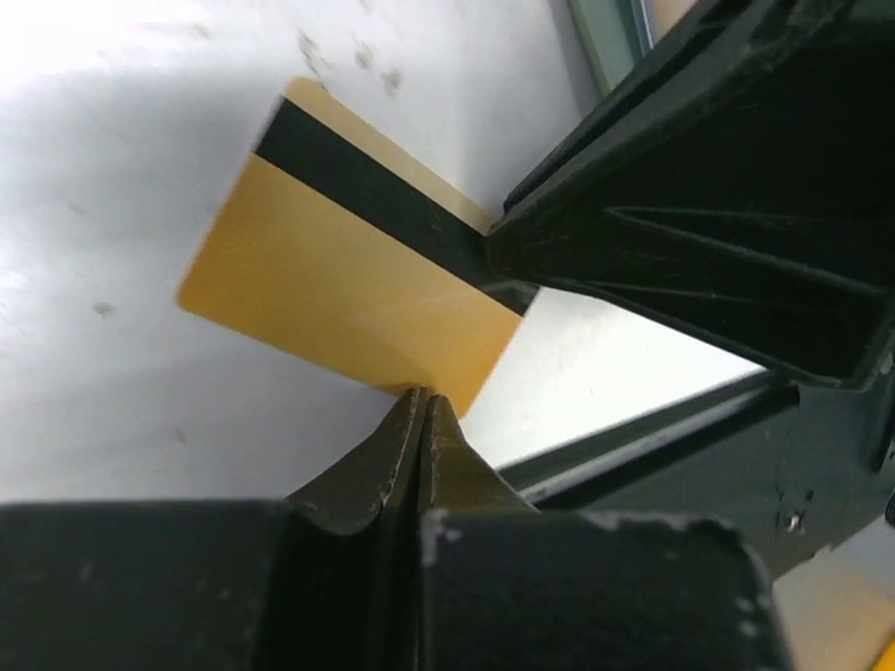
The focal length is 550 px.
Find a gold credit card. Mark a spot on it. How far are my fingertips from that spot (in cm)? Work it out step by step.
Where the fingertips would meet: pixel (426, 405), depth ≈ 14.9 cm
Gold credit card: pixel (343, 255), depth ≈ 12.6 cm
Ahead = object depth - fingertip depth = 12.6 - 14.9 = -2.3 cm
Right of the fingertips ≈ -1.8 cm
Down from the fingertips ≈ -3.7 cm
Distance = sqrt(ahead^2 + right^2 + down^2) = sqrt((-2.3)^2 + (-1.8)^2 + (-3.7)^2) = 4.7 cm
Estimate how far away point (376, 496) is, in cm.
7.9
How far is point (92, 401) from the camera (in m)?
0.11
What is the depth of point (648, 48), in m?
0.14
